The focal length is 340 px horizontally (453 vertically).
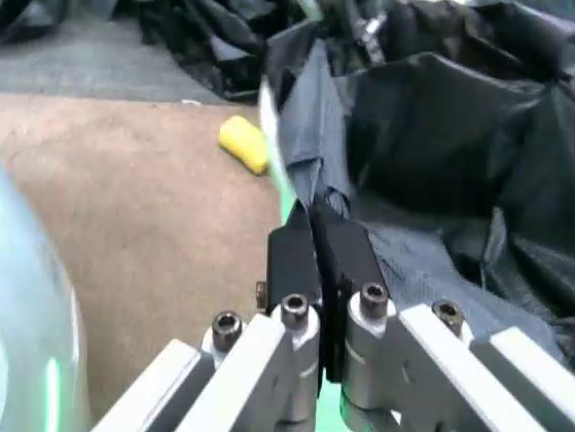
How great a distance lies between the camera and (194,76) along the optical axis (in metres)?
0.819

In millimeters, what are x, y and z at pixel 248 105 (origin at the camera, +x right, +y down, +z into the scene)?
(-98, -206, 829)

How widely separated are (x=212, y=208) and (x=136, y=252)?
14.5cm

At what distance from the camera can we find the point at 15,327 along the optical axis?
0.219 meters

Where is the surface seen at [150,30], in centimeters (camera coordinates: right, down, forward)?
(-35.4, -36.0, 84.3)

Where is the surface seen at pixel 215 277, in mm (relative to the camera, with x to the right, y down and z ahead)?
(-116, 74, 534)

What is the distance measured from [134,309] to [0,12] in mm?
682

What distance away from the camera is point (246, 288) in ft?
1.756

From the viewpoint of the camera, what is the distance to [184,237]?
1.840 feet

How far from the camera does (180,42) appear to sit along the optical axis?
2.722ft

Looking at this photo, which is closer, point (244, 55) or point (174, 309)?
point (174, 309)

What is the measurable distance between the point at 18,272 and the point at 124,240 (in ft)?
0.991

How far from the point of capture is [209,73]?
0.812 meters

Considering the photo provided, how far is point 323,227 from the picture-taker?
117mm

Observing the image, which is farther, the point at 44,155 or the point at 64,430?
the point at 44,155

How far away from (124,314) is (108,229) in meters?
0.128

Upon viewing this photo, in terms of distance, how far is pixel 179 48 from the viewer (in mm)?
831

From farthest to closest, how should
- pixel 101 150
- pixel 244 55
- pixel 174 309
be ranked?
pixel 244 55 → pixel 101 150 → pixel 174 309

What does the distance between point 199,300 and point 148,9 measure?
2.045 ft

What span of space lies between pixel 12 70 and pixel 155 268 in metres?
0.528

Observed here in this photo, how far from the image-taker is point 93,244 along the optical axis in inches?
20.32

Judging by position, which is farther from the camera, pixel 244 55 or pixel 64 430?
pixel 244 55

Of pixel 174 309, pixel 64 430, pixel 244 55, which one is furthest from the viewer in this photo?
pixel 244 55
